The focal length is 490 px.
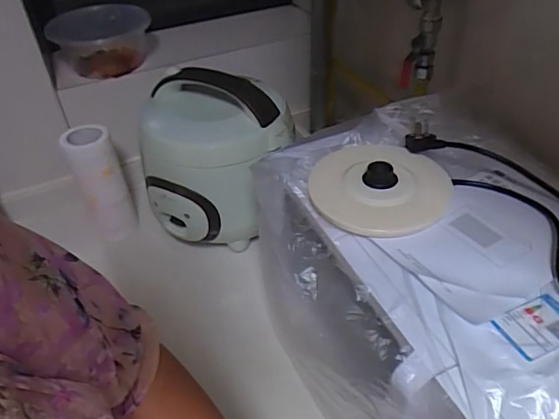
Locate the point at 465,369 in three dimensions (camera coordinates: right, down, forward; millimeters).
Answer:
(146, 126, 383)

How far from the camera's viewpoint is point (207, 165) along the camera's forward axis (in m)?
0.70

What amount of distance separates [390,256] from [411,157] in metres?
0.15

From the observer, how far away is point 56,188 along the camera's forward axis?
846 mm

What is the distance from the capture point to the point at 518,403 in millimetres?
351

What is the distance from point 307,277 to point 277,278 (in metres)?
0.04

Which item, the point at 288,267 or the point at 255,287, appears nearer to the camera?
the point at 288,267

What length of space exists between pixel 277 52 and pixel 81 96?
0.36 m

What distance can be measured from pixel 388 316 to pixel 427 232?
0.355 feet

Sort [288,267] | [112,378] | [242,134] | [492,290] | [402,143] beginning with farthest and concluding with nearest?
[242,134] → [402,143] → [288,267] → [492,290] → [112,378]

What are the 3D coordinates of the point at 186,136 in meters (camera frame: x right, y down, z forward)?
(-0.135, -0.105, 0.703)

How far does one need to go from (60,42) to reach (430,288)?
0.70 metres

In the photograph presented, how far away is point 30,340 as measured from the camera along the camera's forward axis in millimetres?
257

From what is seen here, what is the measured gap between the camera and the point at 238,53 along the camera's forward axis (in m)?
0.92

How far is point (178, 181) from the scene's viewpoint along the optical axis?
70.1 centimetres

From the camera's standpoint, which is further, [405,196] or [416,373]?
[405,196]

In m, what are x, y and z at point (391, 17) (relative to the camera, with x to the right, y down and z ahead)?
(0.180, -0.310, 0.784)

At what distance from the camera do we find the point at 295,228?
1.647 ft

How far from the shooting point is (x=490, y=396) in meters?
0.35

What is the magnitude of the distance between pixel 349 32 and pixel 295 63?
0.364 feet

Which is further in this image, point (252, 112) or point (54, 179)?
point (54, 179)

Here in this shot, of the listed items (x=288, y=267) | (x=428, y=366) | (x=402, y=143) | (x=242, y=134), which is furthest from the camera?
(x=242, y=134)

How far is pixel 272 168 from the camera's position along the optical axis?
567 millimetres
